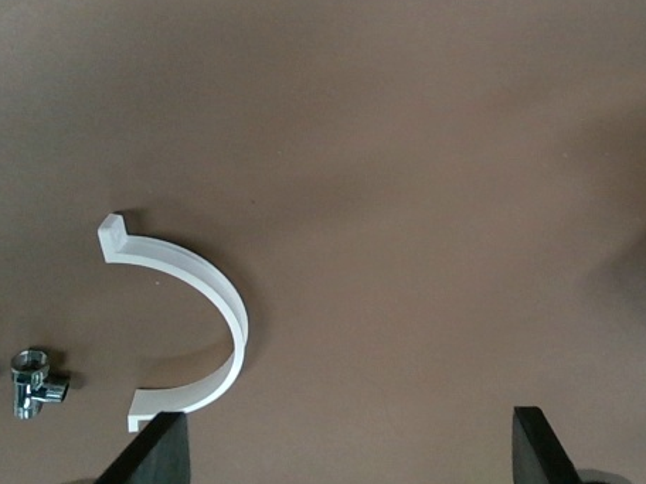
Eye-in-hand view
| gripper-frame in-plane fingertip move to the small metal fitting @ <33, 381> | 0.264 m left, 0.089 m down. |
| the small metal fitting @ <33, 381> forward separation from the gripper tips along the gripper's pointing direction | 0.247 m. |
